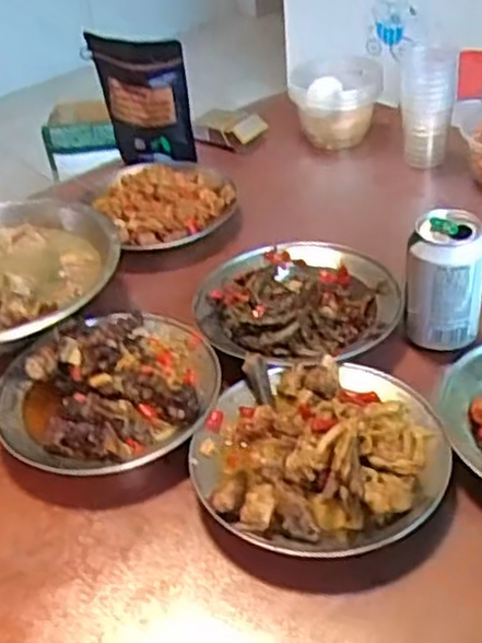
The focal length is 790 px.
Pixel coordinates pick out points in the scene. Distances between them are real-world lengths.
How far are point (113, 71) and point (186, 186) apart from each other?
0.571 feet

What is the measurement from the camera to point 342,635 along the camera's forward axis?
509 millimetres

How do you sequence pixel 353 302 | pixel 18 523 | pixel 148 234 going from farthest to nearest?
pixel 148 234
pixel 353 302
pixel 18 523

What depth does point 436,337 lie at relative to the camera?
2.310 feet

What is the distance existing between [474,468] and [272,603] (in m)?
0.18

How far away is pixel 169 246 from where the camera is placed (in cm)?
86.0

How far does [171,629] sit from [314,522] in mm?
119

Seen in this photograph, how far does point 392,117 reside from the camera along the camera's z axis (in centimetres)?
111.0

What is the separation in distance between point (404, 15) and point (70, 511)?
2255 millimetres

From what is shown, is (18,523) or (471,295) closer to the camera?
(18,523)

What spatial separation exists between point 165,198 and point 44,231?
139 millimetres

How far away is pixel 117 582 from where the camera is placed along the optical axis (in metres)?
0.56

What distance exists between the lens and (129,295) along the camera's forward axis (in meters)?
0.86

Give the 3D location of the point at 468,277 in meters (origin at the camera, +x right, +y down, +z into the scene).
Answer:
(0.189, -0.037, 0.669)

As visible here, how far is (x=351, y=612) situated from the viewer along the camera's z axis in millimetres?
521

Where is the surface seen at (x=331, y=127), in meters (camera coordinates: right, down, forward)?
(0.118, -0.252, 1.042)

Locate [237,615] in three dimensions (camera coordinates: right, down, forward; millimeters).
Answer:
(-2, 193, 521)

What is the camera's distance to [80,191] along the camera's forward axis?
1.00m

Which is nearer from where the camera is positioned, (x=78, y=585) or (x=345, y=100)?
(x=78, y=585)

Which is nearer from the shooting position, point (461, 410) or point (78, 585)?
point (78, 585)

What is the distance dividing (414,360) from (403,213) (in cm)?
25.3

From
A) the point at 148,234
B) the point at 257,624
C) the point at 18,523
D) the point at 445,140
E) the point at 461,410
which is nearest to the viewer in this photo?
the point at 257,624

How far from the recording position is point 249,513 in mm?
553
